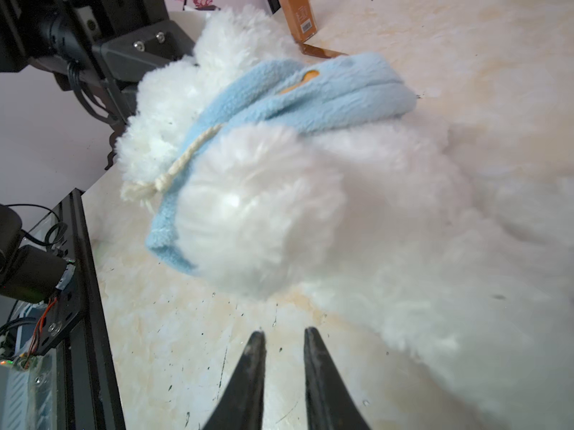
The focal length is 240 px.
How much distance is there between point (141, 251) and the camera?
33.3 centimetres

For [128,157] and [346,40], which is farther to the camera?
[346,40]

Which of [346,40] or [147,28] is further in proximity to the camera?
[346,40]

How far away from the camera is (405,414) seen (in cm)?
14.4

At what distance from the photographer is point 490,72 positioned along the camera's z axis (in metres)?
0.243

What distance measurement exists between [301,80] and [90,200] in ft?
1.903

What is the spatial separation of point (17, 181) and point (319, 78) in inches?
28.77

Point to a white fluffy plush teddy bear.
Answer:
(257, 216)

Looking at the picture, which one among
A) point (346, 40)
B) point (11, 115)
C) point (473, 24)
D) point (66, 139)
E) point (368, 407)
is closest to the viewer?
point (368, 407)

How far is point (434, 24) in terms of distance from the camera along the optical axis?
1.063 ft

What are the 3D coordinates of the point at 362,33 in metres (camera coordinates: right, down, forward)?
(0.126, -0.286, 0.394)

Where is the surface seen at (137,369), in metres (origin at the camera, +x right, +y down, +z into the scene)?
(-0.144, 0.139, 0.236)

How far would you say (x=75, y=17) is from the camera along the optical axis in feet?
0.501

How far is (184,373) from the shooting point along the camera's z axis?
0.214 metres

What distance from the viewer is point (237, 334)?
212 mm

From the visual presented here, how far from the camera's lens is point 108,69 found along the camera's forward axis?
16.8 centimetres

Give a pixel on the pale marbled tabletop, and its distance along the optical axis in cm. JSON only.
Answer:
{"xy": [172, 353], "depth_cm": 22.9}

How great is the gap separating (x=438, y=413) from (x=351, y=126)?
0.506ft
